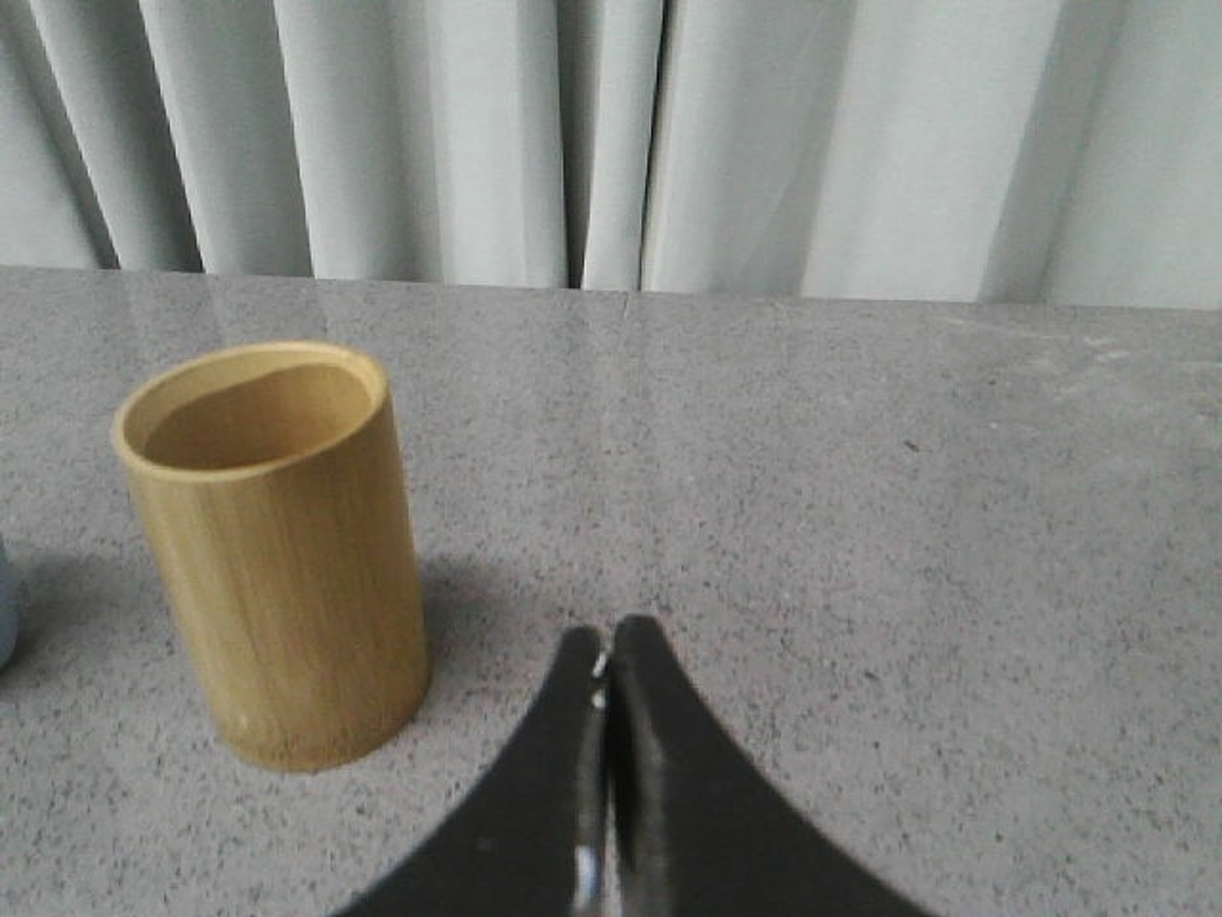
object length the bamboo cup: 15cm
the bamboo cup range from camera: 33cm
